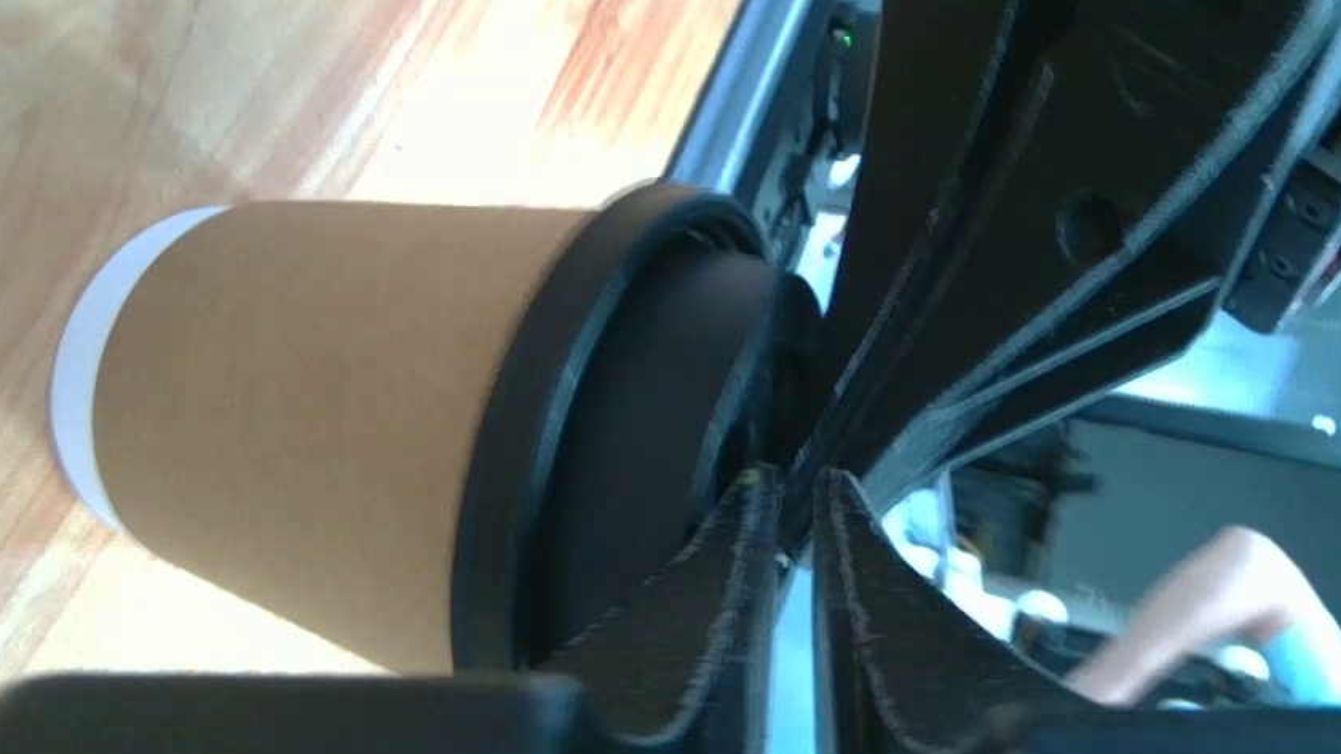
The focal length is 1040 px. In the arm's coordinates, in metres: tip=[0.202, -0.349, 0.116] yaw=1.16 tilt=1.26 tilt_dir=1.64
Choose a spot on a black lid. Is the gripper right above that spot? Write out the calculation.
Black lid: pixel (639, 417)
Spot straight below the gripper: (210, 379)
Gap right in the picture ≈ -0.021 m, ignoring height (the point only appears right of the landing spot because of the viewpoint)
Gap up in the picture ≈ 0.020 m, ignoring height (the point only appears below the landing spot because of the viewpoint)
Picture right, in the arm's axes = (cos(yaw), sin(yaw)) = (cos(1.16), sin(1.16)) = (0.399, 0.917)
Picture up, in the arm's axes = (-sin(yaw), cos(yaw)) = (-0.917, 0.399)
Move = gap right × picture right + gap up × picture up = -0.021 × (0.399, 0.917) + 0.020 × (-0.917, 0.399) = (-0.027, -0.011) m
New position = tip + move = (0.202, -0.349) + (-0.027, -0.011) = (0.175, -0.360) m
Distance to move = √((-0.027)² + (-0.011)²) = 0.029 m
Lined up (within 0.02 m)? 0.029 ≥ 0.02, so no
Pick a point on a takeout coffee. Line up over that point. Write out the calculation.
Takeout coffee: pixel (316, 417)
Spot straight below the gripper: (210, 379)
Gap right in the picture ≈ -0.030 m, ignoring height (the point only appears right of the landing spot because of the viewpoint)
Gap up in the picture ≈ 0.017 m, ignoring height (the point only appears below the landing spot because of the viewpoint)
Picture right, in the arm's axes = (cos(yaw), sin(yaw)) = (cos(1.16), sin(1.16)) = (0.399, 0.917)
Picture up, in the arm's axes = (-sin(yaw), cos(yaw)) = (-0.917, 0.399)
Move = gap right × picture right + gap up × picture up = -0.030 × (0.399, 0.917) + 0.017 × (-0.917, 0.399) = (-0.028, -0.021) m
New position = tip + move = (0.202, -0.349) + (-0.028, -0.021) = (0.174, -0.370) m
Distance to move = √((-0.028)² + (-0.021)²) = 0.035 m
Lined up before moving (within 0.02 m)? 0.035 ≥ 0.02, so no
